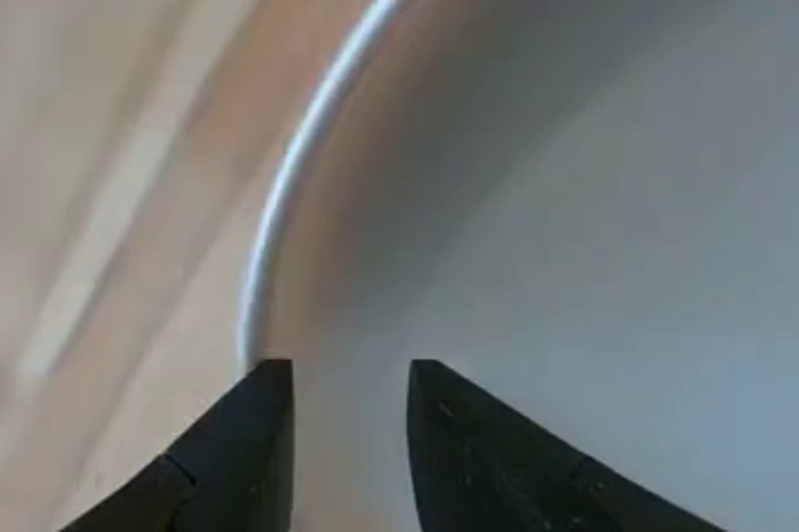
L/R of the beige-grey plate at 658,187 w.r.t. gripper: right
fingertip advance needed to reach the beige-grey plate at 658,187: 11 mm
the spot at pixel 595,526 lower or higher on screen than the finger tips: lower
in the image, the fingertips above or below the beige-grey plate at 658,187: below
